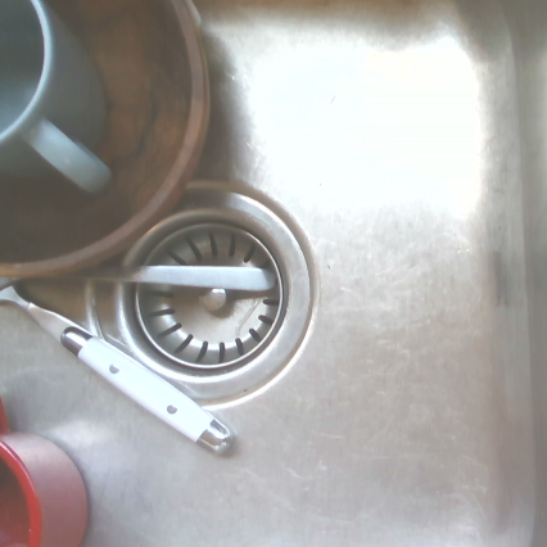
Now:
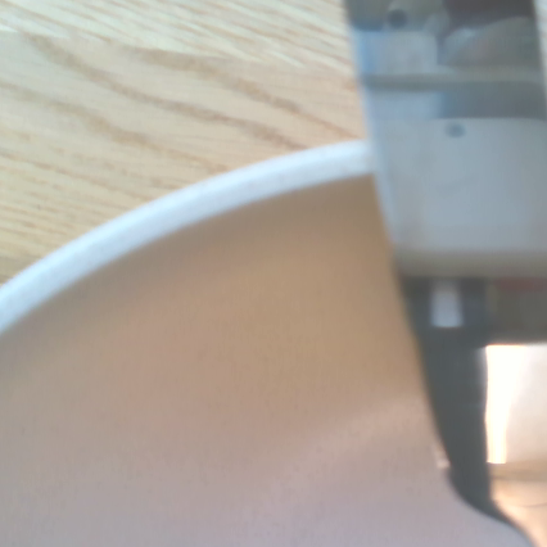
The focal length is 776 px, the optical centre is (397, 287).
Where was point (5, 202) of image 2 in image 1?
out of view
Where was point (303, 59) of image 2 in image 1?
out of view
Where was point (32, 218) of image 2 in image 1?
out of view
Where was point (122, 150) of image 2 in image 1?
out of view
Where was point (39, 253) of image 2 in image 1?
out of view
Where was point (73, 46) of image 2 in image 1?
out of view
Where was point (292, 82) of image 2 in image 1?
out of view
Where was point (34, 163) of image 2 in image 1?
out of view
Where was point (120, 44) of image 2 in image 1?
out of view
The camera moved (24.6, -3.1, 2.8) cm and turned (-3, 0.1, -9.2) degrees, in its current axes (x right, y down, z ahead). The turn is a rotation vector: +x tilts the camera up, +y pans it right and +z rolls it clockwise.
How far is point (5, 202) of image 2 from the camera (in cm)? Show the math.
In image 1: out of view, so can't triangulate
Depth by eye ~ 17.0 cm
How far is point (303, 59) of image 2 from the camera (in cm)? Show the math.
In image 1: out of view, so can't triangulate
Depth by eye ~ 16.9 cm
